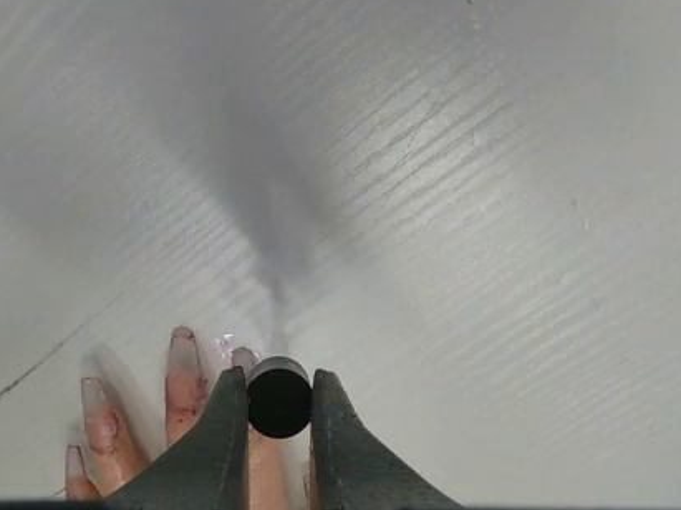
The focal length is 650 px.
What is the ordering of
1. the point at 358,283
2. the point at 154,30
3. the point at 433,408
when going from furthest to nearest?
the point at 433,408, the point at 358,283, the point at 154,30

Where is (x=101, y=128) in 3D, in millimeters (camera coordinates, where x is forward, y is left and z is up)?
(153, 57, 30)

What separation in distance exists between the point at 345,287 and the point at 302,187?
31 mm

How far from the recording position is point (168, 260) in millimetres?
170

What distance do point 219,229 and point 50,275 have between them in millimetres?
48

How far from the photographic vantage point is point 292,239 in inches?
6.70

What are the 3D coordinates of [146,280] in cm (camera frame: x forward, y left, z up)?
(17.3, 5.2, -0.7)

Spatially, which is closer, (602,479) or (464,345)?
(464,345)

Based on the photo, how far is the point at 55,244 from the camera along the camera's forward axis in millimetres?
166

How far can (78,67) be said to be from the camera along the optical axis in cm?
14.6

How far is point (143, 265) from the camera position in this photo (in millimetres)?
170

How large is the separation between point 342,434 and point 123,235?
3.64 inches

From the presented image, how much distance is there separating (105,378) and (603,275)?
14.5 centimetres

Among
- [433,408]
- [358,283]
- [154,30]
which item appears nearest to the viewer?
[154,30]

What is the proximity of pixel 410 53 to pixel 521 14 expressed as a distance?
0.025 metres

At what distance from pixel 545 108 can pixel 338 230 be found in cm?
5.7

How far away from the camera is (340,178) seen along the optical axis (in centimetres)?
16.3

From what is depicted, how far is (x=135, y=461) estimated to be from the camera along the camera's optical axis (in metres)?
0.193

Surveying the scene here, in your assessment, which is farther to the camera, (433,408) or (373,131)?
(433,408)

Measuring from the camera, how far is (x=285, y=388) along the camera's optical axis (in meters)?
0.135

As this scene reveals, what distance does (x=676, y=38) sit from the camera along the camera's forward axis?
15.3 centimetres

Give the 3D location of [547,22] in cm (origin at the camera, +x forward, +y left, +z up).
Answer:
(15.0, -4.5, 5.1)

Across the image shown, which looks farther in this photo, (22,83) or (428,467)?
(428,467)
